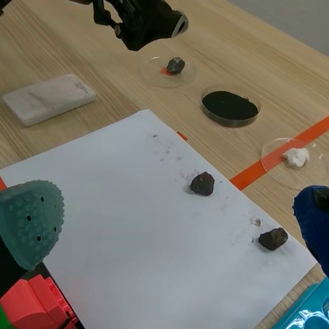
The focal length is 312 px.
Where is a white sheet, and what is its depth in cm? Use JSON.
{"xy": [132, 230], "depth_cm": 31.8}
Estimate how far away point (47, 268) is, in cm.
28.3
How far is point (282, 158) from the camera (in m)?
0.412
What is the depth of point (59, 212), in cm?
10.9
